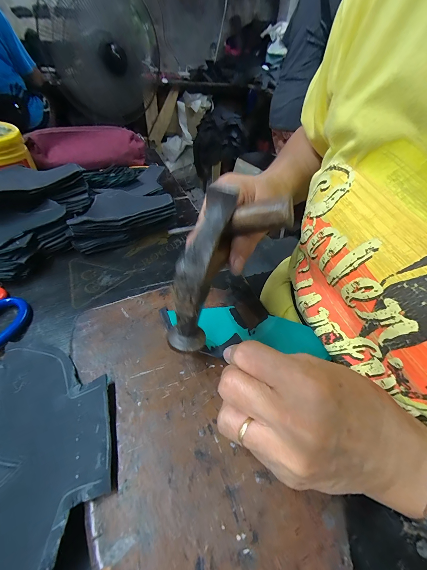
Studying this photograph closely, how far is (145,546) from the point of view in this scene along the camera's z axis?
0.129 meters

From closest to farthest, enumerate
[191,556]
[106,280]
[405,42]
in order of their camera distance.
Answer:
[191,556]
[405,42]
[106,280]

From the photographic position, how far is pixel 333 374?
0.137 meters

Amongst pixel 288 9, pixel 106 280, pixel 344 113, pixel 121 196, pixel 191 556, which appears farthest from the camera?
pixel 288 9

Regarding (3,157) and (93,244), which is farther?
(3,157)

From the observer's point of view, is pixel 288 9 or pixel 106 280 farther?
pixel 288 9

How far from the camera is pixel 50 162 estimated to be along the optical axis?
0.483 meters

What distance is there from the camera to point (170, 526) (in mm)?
135

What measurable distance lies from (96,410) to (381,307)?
21.2 cm

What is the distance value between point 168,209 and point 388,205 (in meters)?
0.279

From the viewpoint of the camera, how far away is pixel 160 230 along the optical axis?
37.3 cm

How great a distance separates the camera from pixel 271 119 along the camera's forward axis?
3.549 ft

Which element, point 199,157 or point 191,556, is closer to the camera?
point 191,556

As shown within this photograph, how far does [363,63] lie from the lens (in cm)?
17.2

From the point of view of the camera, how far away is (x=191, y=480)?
15.0 centimetres

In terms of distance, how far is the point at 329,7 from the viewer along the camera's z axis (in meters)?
0.828

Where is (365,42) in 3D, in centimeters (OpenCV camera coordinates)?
(10.9, -17.4, 17.0)

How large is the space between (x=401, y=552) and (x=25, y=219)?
47.7 cm

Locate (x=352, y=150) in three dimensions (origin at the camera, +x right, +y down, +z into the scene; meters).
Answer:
(0.106, -0.103, 0.180)

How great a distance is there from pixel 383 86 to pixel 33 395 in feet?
1.101

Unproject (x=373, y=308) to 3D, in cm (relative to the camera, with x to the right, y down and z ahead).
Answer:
(11.3, 1.7, 16.7)

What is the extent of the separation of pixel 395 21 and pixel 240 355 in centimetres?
23.6

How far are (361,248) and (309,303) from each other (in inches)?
3.05
